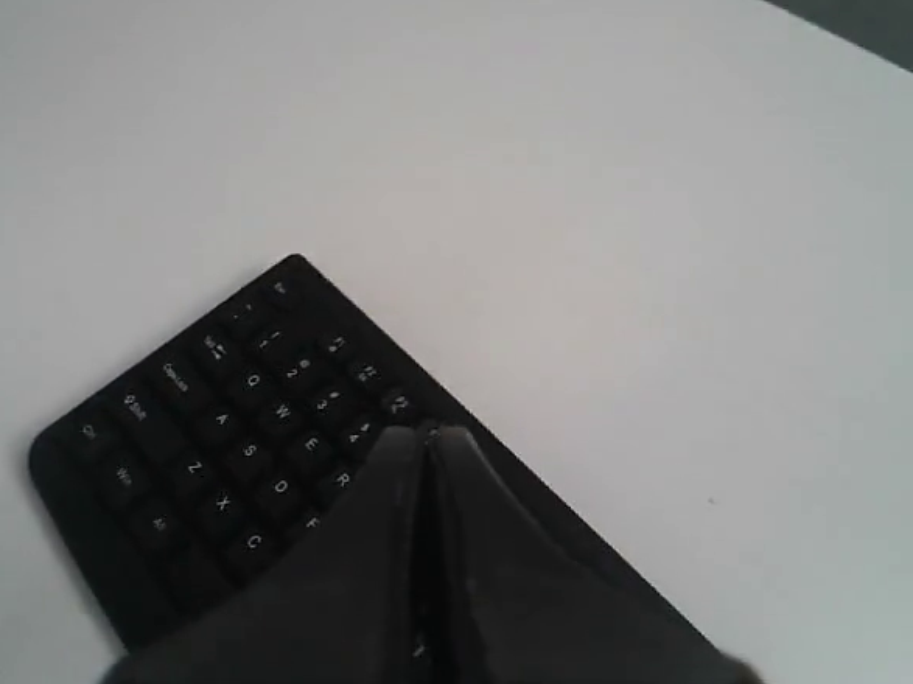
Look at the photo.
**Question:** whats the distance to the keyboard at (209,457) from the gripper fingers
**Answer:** 19 cm.

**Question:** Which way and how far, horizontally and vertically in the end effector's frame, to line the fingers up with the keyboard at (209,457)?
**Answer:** Left: 8 cm and down: 8 cm.

